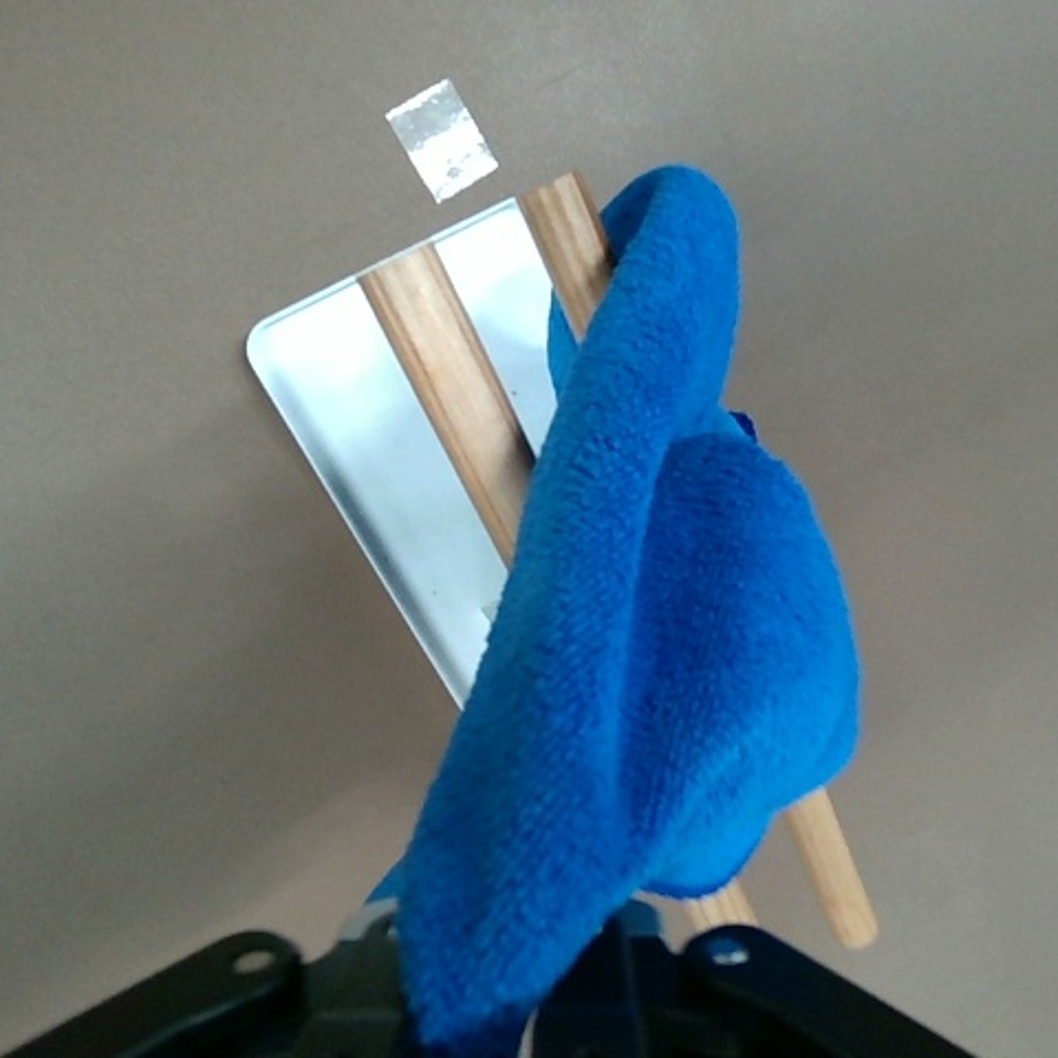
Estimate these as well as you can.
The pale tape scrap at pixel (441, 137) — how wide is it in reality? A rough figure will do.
2 centimetres
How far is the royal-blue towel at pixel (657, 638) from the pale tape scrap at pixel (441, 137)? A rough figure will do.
21 centimetres
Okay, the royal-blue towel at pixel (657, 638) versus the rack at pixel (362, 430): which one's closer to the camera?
The royal-blue towel
